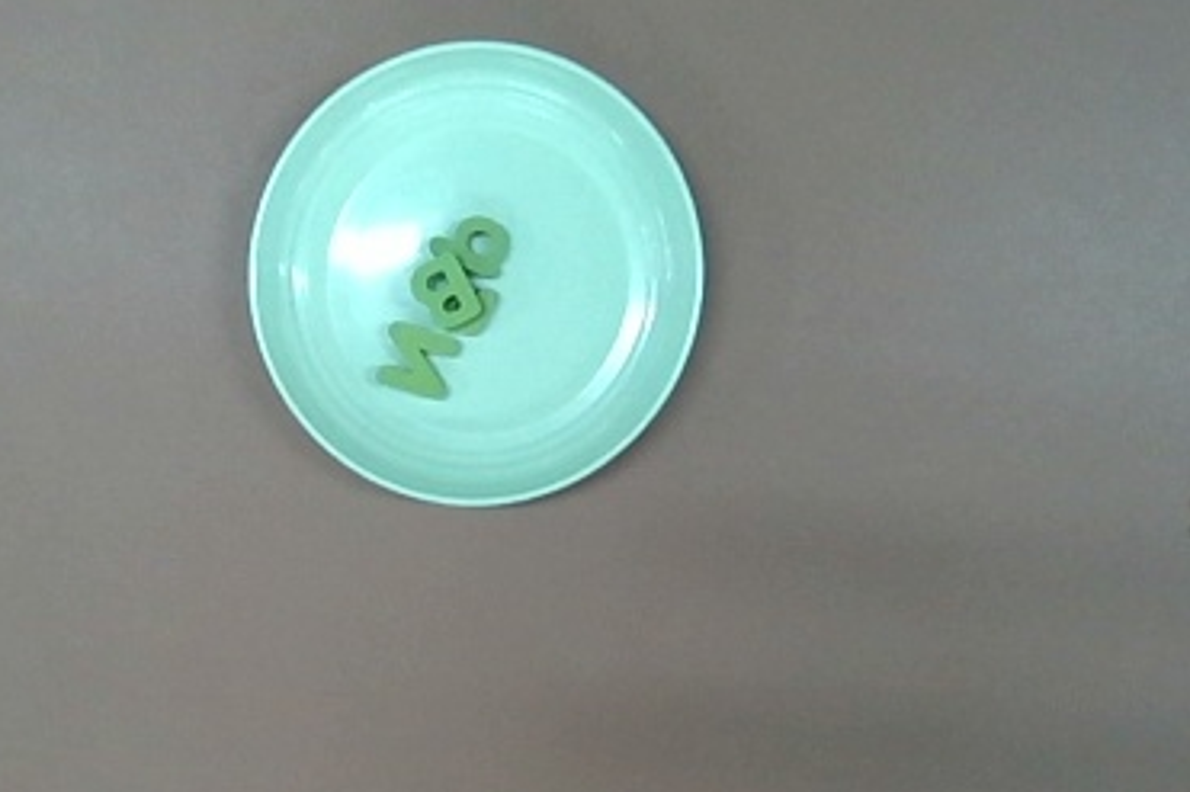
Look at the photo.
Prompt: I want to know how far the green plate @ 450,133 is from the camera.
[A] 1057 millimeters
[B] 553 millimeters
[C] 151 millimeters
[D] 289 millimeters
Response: B

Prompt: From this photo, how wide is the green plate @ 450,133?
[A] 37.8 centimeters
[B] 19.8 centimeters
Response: B

